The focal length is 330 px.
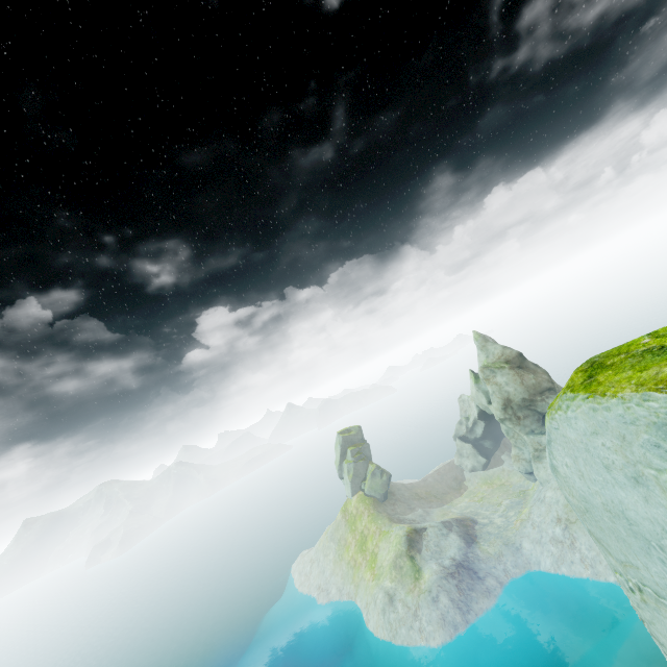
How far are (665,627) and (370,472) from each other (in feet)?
266

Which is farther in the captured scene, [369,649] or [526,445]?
[526,445]

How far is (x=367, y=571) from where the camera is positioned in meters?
62.4

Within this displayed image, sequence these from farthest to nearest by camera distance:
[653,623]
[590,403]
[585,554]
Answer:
1. [585,554]
2. [653,623]
3. [590,403]

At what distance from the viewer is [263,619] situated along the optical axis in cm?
7638

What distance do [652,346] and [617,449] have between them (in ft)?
2.50

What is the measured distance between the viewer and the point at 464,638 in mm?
44594

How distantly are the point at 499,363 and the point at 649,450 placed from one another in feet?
234

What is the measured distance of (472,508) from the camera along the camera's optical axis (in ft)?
222

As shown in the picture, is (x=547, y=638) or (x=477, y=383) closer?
(x=547, y=638)

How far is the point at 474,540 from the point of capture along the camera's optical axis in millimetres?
56688

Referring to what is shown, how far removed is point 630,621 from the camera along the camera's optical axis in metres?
38.4

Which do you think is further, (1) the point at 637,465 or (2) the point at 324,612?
(2) the point at 324,612

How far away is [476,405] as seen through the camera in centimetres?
7506

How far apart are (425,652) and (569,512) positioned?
93.1 ft

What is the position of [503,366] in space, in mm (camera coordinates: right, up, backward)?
(33434, -6442, -65438)

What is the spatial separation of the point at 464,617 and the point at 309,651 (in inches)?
1262

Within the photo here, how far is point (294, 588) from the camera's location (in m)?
76.8

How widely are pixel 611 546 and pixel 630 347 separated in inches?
66.0

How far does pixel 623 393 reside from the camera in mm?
2117

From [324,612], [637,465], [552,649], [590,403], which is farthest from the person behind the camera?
[324,612]

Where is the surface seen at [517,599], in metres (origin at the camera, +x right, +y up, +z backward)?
(25.85, -37.43, -46.88)

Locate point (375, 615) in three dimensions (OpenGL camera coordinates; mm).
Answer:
(6739, -45013, -53250)
